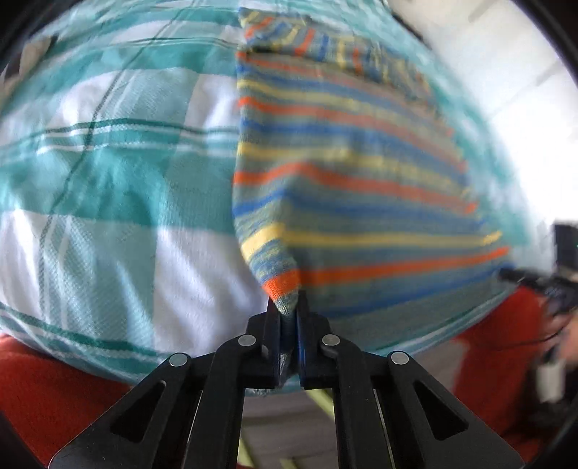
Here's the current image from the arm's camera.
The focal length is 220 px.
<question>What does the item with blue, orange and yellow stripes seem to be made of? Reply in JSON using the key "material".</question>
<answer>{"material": "fabric"}</answer>
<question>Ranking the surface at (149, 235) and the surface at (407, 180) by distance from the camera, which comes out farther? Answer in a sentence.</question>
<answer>Comparing the surface at (149, 235) with the surface at (407, 180), the object at greater depth is the surface at (407, 180).</answer>
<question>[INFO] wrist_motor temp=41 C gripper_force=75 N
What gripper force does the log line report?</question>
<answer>The log line reports a gripper force of 75 N.</answer>
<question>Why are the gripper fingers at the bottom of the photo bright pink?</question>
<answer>The gripper fingers at the bottom aren't bright pink; they're black.</answer>
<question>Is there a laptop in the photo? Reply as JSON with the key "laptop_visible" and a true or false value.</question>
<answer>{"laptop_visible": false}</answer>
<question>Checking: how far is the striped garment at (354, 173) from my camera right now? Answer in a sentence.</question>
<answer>The striped garment at (354, 173) lies at roughly 0.182 metres from the camera.</answer>
